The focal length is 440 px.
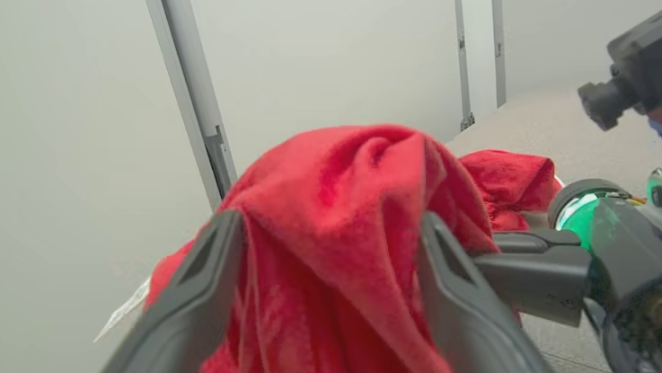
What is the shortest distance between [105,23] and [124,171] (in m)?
0.214

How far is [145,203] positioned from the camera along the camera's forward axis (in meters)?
0.703

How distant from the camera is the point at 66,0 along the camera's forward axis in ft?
1.924

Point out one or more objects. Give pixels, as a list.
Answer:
- cloth [339,315]

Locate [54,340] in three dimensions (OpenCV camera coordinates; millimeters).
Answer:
(-388, 217, 612)

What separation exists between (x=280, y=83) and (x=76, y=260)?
49.0cm

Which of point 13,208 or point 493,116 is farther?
point 493,116

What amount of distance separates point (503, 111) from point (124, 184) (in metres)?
0.795

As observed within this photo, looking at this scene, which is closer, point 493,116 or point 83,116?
point 83,116

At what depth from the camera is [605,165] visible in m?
0.621

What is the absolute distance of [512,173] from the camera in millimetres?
472

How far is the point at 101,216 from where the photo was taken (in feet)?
2.136

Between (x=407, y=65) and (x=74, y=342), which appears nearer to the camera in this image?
(x=74, y=342)

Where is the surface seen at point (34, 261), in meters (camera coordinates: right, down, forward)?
(-0.396, 0.100, 0.585)

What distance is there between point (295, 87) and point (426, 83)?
0.562 meters

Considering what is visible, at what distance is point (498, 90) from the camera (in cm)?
144.3

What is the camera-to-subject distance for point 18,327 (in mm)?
575

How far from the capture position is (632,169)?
1.957 ft
